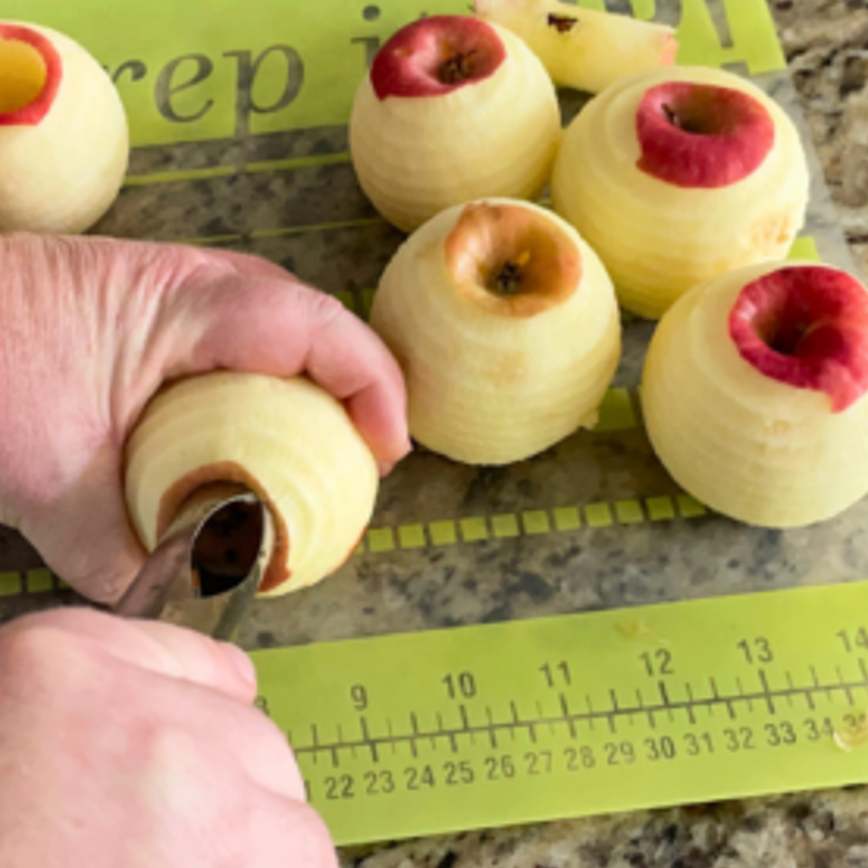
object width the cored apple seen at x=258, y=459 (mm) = 64
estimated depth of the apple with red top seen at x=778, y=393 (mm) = 663
